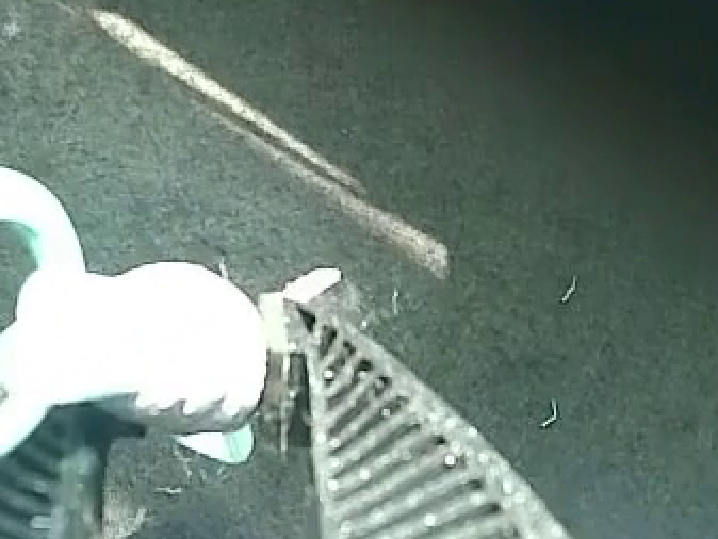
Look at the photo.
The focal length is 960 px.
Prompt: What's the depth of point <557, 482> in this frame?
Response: 25 cm

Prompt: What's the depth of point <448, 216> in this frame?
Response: 25 cm

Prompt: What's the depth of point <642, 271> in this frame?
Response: 26 cm

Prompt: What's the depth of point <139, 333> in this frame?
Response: 11 cm

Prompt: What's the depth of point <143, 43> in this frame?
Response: 23 cm

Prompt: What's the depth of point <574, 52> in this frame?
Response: 26 cm

